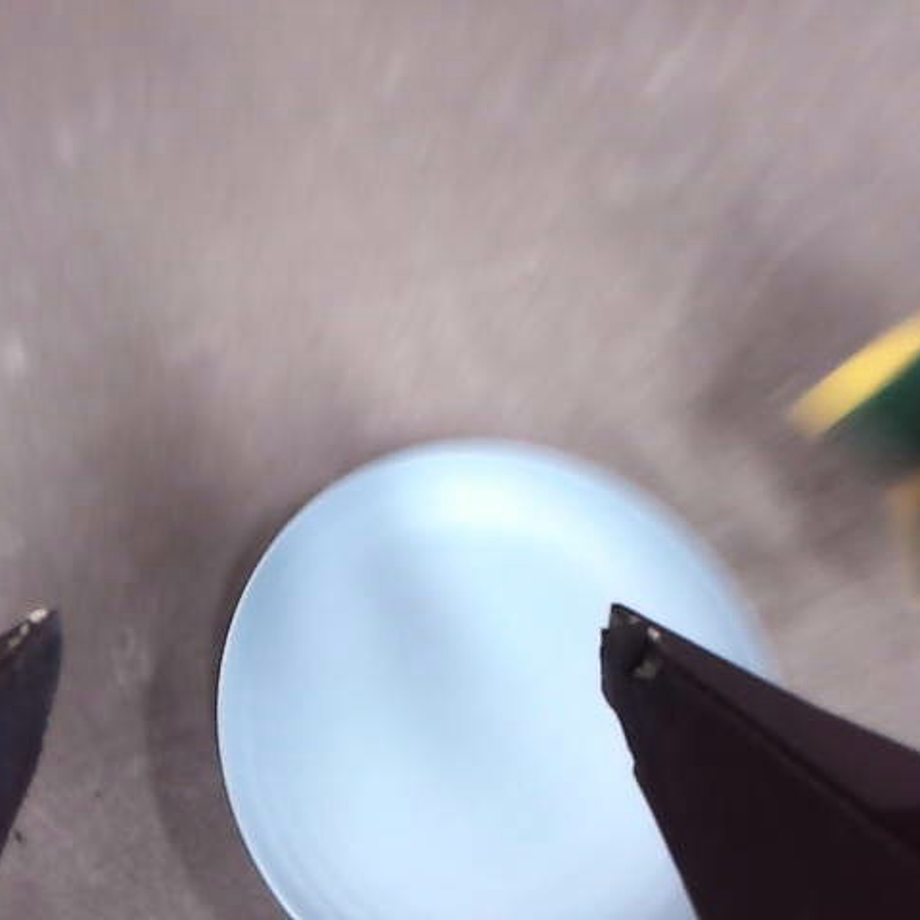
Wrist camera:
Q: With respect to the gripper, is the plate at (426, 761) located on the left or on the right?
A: right
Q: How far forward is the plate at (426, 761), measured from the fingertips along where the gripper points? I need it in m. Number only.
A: 0.15
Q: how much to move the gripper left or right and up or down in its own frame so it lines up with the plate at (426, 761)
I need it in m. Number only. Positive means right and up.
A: [0.04, -0.15]
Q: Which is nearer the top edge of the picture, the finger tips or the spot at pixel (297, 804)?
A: the finger tips
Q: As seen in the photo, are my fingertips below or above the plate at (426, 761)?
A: above
